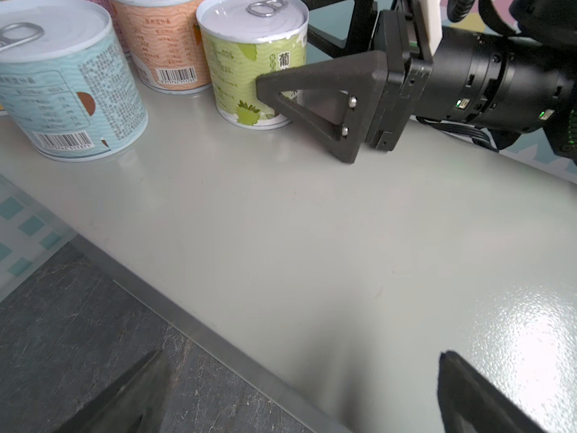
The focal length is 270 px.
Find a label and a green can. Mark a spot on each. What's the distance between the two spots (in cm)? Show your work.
Label: pixel (161, 31), depth ~ 19.3 cm
Green can: pixel (252, 23), depth ~ 17.6 cm
Offset across the image ~ 6.9 cm
Depth offset = 19.3 - 17.6 = 1.7 cm
Straight-line distance = sqrt(offset across the image**2 + depth offset**2) = sqrt(6.9**2 + 1.7**2) = 7.1 cm
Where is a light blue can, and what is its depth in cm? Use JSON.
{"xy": [40, 48], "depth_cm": 14.2}
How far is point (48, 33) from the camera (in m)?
0.15
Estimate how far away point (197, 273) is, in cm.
14.3
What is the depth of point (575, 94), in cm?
16.8
